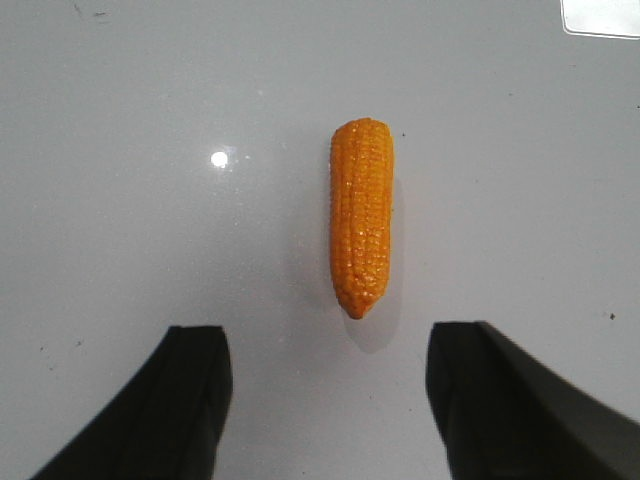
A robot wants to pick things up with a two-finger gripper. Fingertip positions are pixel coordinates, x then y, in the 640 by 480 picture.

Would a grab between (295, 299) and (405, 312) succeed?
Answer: No

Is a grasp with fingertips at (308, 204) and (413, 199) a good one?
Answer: Yes

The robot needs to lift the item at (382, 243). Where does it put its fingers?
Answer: [[312, 222], [404, 222]]

